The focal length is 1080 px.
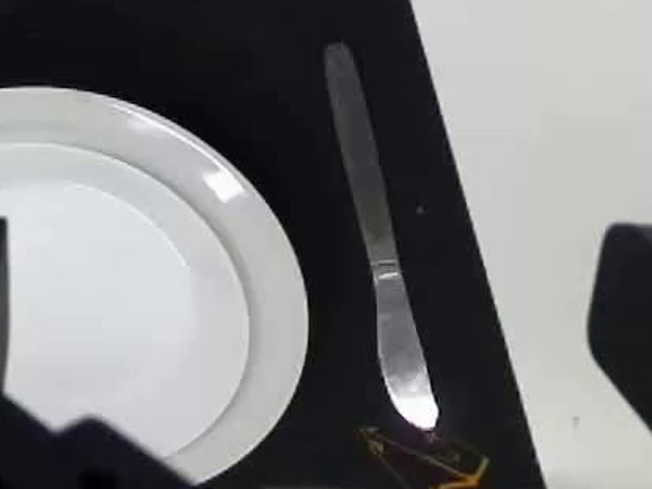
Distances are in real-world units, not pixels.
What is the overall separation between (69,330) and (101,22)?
16.4cm

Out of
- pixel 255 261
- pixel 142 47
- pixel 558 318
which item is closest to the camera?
pixel 142 47

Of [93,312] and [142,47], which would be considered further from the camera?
[93,312]

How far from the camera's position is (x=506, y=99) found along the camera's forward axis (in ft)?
1.585

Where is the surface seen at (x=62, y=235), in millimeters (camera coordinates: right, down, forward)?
(-126, -4, 506)

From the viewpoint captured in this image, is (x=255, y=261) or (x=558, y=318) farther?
(x=558, y=318)

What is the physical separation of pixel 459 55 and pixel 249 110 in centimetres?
9.2

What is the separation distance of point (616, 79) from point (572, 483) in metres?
0.224

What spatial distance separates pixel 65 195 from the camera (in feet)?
1.621

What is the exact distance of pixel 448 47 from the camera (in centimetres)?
47.0

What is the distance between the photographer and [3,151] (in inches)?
18.65

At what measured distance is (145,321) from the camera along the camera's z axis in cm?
53.3

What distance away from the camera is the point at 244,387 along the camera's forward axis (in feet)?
1.790

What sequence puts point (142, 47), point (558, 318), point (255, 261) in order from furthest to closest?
point (558, 318) → point (255, 261) → point (142, 47)

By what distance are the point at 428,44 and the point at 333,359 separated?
0.562 feet

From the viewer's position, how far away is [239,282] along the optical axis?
514 mm

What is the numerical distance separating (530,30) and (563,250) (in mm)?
109

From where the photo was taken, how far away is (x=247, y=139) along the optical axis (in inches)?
19.32

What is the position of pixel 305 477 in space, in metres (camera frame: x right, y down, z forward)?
(-0.014, 0.122, 0.599)

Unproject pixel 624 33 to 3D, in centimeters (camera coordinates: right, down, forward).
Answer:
(11.8, -8.7, 46.8)

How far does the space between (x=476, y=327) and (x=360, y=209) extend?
0.085m

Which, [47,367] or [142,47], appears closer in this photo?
[142,47]

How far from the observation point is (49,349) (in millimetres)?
542
